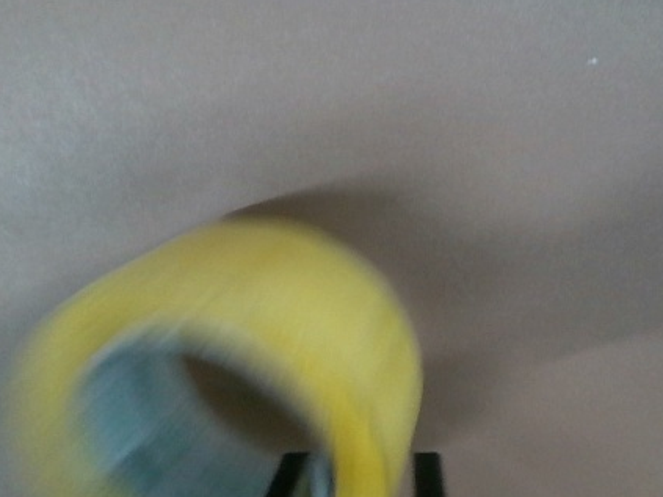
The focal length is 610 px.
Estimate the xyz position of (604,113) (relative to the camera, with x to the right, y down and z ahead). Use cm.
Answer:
(8.9, -4.4, 19.1)

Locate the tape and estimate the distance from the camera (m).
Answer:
(267, 372), 0.130 m

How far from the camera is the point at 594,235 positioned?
20.3 centimetres

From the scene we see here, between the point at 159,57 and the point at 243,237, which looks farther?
the point at 159,57

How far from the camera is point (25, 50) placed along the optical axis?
21.4 cm

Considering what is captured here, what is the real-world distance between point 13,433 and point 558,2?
265 mm

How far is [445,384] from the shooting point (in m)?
0.23

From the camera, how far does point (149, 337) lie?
0.449 ft

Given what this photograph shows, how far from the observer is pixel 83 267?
0.23m

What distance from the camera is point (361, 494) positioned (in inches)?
5.22

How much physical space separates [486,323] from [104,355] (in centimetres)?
12.9

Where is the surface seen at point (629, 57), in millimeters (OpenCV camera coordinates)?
(95, -61, 185)

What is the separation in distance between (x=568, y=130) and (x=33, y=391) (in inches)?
6.88

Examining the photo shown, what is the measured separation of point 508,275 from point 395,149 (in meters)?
0.06

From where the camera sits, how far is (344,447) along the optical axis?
0.13 metres

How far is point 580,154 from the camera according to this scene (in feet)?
0.64

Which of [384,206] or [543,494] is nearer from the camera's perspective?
[384,206]

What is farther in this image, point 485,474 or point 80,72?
point 485,474
